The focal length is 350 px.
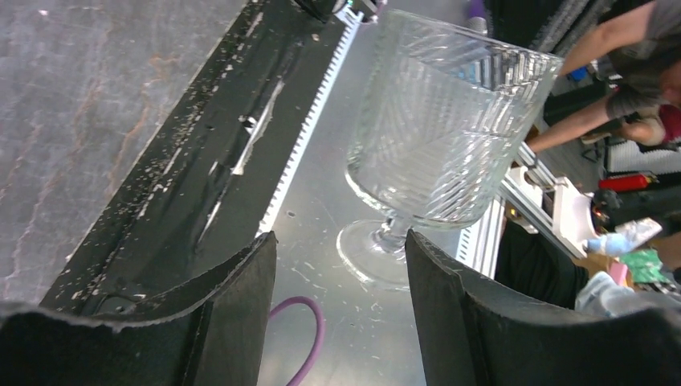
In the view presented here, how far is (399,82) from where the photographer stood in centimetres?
12.0

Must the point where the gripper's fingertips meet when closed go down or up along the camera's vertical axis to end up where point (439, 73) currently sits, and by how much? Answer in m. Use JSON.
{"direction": "up", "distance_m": 0.057}

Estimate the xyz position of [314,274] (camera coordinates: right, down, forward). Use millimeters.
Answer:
(-39, 99, 430)

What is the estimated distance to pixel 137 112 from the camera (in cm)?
33.8

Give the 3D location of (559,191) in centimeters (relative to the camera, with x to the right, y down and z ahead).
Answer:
(51.7, -0.7, 83.8)

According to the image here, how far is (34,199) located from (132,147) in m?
0.085

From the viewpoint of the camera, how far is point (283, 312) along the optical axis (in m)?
0.400

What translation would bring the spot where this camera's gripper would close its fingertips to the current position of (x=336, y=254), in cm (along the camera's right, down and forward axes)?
(-1.0, 6.0, 30.5)

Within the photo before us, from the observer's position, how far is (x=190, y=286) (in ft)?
0.288

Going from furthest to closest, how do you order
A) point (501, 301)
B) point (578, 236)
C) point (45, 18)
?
point (578, 236) → point (45, 18) → point (501, 301)

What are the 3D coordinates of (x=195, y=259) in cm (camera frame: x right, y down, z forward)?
(-15.2, 6.5, 34.9)

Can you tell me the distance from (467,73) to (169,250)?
1.059ft

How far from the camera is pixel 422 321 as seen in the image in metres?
0.119

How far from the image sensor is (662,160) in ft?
10.492

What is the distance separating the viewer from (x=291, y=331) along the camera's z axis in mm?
403

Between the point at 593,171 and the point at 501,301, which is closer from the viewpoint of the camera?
the point at 501,301

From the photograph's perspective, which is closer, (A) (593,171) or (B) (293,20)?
(B) (293,20)

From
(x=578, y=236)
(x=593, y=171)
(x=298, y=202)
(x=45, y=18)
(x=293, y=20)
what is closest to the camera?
(x=45, y=18)

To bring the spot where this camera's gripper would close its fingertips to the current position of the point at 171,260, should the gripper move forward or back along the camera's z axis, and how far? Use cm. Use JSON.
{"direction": "forward", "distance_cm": 18.6}

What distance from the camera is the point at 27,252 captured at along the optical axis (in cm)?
27.6

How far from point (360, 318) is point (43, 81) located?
0.417 meters

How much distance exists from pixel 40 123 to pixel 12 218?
81 mm

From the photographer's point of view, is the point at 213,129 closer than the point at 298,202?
Yes

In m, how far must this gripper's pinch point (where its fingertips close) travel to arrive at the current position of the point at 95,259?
0.270

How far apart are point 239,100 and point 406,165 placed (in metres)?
0.327

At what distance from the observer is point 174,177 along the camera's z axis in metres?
0.350

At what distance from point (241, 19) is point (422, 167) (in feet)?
1.274
